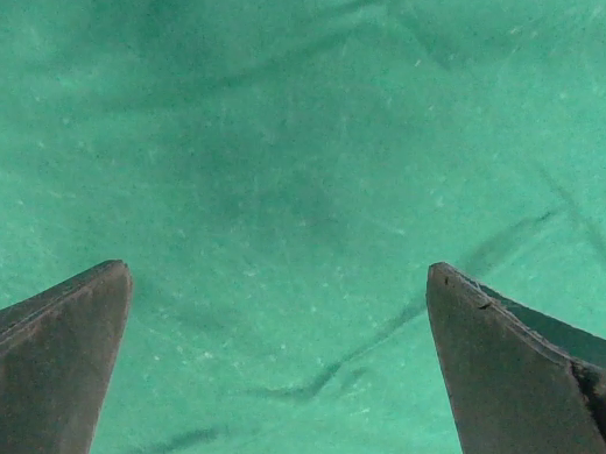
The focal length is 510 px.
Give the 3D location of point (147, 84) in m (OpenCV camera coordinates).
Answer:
(-0.064, -0.059, 0.205)

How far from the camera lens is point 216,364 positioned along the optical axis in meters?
0.269

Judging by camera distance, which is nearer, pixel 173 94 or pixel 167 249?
pixel 173 94

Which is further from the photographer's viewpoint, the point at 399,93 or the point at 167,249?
the point at 167,249

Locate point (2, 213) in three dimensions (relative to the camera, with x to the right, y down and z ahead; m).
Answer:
(-0.135, -0.006, 0.222)

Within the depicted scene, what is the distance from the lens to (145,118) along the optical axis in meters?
0.211

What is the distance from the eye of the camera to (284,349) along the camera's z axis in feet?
0.880

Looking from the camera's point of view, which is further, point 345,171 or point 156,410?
point 156,410

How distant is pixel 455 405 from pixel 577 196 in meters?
0.167

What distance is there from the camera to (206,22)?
0.197 meters

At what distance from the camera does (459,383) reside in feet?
0.394

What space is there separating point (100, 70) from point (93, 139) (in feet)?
0.097

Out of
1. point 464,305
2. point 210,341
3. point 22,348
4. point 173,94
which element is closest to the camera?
point 22,348

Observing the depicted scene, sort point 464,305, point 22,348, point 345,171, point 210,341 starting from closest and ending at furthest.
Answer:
point 22,348 < point 464,305 < point 345,171 < point 210,341

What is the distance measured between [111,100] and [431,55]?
136mm

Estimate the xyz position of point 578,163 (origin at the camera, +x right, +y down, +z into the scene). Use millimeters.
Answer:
(131, -30, 240)

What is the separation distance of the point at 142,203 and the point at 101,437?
0.145 m

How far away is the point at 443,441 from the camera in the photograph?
1.015ft

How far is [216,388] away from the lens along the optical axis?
27.5 cm

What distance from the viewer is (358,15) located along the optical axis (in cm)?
20.2

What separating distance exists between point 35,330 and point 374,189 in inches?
6.61

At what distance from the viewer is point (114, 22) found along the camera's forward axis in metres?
0.193

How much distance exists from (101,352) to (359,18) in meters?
0.157
